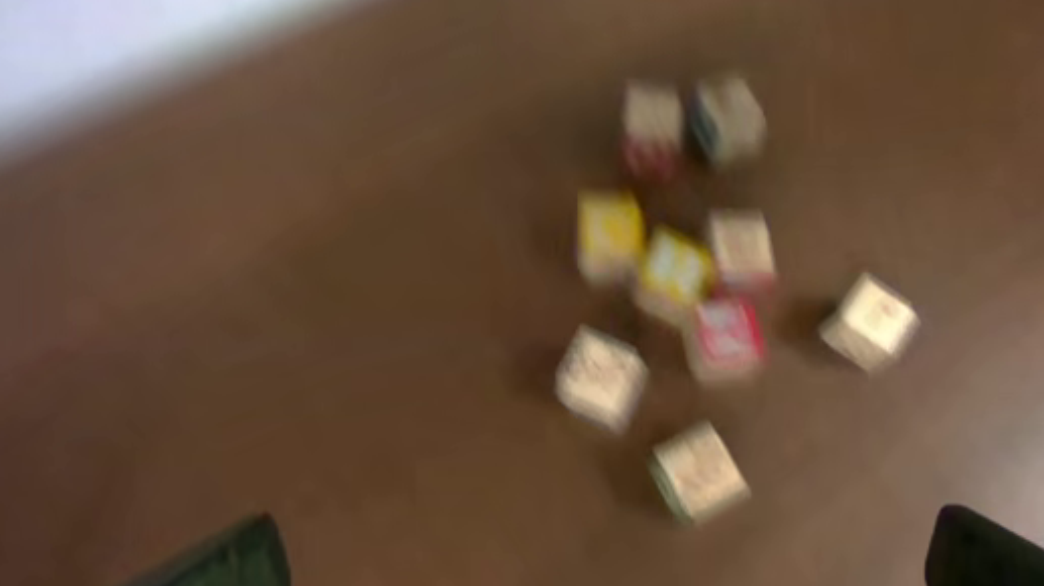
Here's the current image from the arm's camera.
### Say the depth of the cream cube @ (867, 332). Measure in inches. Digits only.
13.0

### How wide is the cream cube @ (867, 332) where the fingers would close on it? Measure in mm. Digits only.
37

